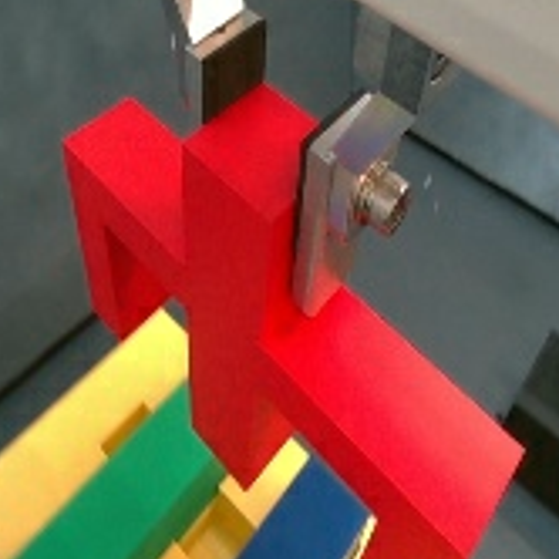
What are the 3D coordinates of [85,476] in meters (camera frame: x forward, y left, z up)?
(0.277, 0.106, -0.081)

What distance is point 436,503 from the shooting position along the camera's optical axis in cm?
12.2

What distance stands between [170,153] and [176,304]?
258 mm

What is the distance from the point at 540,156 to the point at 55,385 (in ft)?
1.564

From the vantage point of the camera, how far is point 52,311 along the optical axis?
384 mm

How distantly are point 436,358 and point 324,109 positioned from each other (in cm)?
26.1

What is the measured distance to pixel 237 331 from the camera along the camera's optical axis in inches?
5.69

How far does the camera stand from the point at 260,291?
0.130 m

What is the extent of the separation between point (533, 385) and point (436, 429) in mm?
314

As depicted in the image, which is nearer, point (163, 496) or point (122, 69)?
point (163, 496)

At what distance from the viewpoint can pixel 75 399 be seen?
304mm

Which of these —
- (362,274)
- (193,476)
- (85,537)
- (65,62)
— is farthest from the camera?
(362,274)

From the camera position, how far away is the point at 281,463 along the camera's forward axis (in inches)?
11.65

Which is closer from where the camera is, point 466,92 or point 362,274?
point 362,274

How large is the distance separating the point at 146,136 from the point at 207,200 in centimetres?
6.5

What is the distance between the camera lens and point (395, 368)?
0.142 metres

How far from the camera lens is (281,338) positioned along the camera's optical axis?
141 mm

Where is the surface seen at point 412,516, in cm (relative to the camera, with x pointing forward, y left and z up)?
(12.3, -3.1, -4.2)

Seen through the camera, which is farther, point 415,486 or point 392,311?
point 392,311

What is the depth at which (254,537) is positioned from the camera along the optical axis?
0.240 metres

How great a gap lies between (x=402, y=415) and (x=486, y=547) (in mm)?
251

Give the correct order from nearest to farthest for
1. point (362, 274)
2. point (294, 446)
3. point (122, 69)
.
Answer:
point (294, 446), point (122, 69), point (362, 274)

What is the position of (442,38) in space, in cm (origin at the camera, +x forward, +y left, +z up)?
(7.2, -2.1, 2.3)
